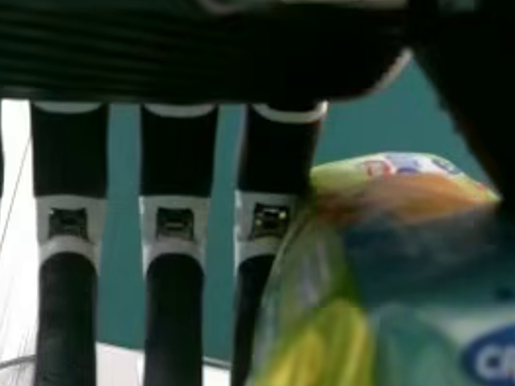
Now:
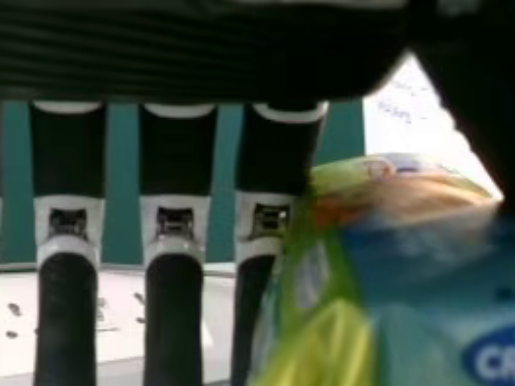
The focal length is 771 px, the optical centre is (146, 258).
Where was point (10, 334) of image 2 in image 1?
out of view
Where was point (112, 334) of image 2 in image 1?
out of view
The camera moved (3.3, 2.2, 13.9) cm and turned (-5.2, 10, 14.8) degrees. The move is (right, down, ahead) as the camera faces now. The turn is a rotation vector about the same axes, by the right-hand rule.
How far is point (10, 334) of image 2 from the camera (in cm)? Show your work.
In image 1: out of view, so can't triangulate
Depth ≈ 50.2 cm
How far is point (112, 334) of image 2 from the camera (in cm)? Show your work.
In image 1: out of view, so can't triangulate
Depth ≈ 55.5 cm
